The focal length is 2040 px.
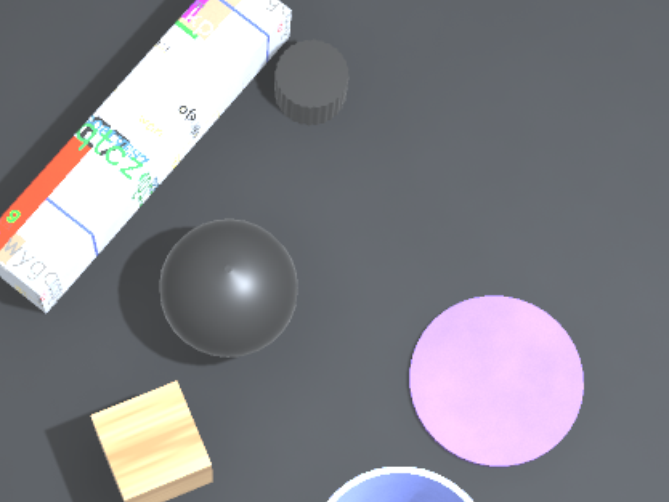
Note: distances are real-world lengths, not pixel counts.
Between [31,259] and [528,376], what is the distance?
0.250 m

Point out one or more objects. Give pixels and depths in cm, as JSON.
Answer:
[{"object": "block", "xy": [153, 448], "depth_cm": 94.6}, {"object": "cap", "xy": [312, 82], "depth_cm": 102.2}, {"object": "coaster", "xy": [496, 380], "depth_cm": 100.4}, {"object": "ball", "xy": [228, 287], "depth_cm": 94.7}]

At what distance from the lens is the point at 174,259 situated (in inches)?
37.95

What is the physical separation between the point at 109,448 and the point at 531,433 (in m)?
0.208

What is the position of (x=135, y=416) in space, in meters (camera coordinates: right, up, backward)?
(-0.093, -0.077, -0.950)

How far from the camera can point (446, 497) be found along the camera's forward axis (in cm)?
91.4

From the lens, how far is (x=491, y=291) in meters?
1.021

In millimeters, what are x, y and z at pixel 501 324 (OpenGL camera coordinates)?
(83, -37, -1012)

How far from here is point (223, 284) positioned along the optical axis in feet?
3.108

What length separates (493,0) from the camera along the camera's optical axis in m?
1.067

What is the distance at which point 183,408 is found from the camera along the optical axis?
3.125 ft

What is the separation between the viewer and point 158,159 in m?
0.996

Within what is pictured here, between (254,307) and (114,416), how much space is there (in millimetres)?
83

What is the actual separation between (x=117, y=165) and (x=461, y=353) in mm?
193

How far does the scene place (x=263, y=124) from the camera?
3.417 ft
